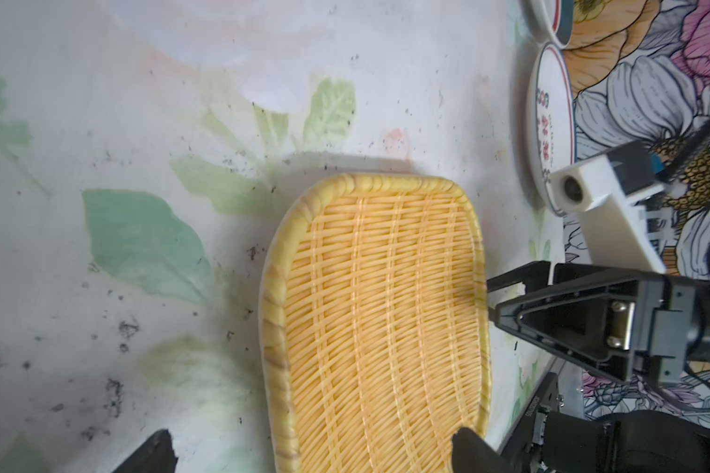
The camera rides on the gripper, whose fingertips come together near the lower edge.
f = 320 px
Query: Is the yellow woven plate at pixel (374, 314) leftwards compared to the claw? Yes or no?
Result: No.
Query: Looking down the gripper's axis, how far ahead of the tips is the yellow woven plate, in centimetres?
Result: In the gripper's forward direction, the gap from the tips to the yellow woven plate measures 9.2 centimeters.
